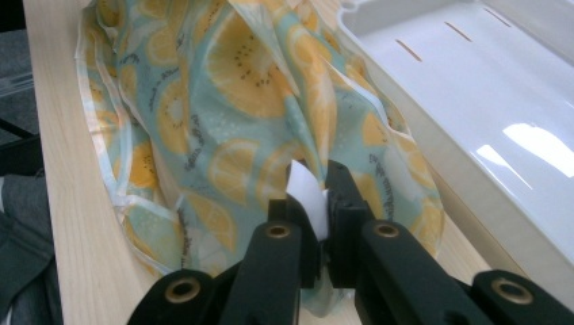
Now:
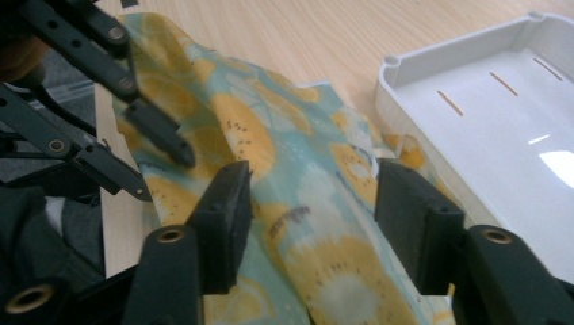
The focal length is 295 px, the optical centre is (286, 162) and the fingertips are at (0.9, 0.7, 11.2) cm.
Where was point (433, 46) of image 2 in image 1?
out of view
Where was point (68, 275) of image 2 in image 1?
[11, 247]
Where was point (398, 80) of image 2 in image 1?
[357, 29]
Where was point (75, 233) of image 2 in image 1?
[18, 204]
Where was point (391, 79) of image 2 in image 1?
[350, 26]
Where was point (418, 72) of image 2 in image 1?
[377, 21]
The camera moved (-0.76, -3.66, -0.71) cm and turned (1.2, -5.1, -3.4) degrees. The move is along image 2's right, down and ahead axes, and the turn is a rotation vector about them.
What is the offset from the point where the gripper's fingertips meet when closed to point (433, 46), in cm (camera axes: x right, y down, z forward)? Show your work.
In image 1: out of view, so can't triangulate
Depth ≈ 26.2 cm
Right of the camera ≈ 13.2 cm
Down from the camera ≈ -10.4 cm
Offset = (right, down, depth) - fingertips = (13.2, -10.4, 26.2) - (0.9, 0.7, 11.2) = (12.3, -11.1, 15.0) cm
If I closed now, would that point be between the fingertips? no
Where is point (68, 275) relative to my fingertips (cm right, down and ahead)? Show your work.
In image 1: (11, 247)
Lens distortion: small
With the camera's turn undone = (11, 247) rotated by (-1.2, 5.1, 3.4) degrees = (51, 233)
Parallax in y = 233 - 275 = -42 px
Pixels from centre = 233 - 162 = 71 px
Depth = (focal length · move down - pixels from centre · move ahead) / parallax = (295 · (-3.66) - 71 · (-0.71)) / (-42) = (-1079.7 - (-50.41)) / (-42) = -1029.29 / (-42) = 24.5 cm
Right of the camera ≈ -18.3 cm
Down from the camera ≈ 9.5 cm
Offset = (right, down, depth) - fingertips = (-18.3, 9.5, 24.5) - (0.9, 0.7, 11.2) = (-19.2, 8.8, 13.3) cm
If I closed now, would that point be between the fingertips? no
